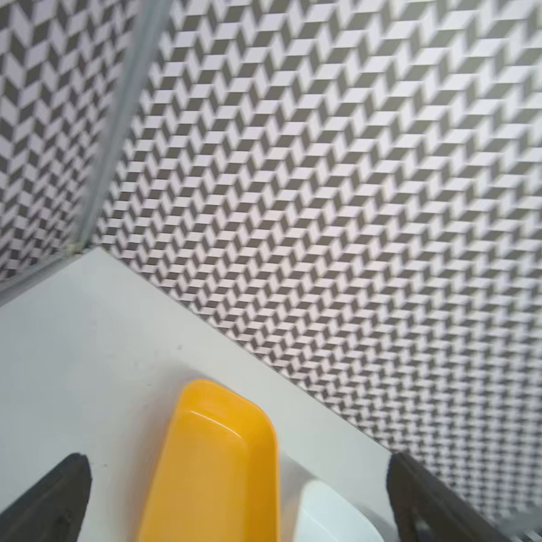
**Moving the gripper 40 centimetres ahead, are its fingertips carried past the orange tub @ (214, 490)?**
Yes

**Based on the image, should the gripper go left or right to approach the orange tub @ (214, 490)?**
left

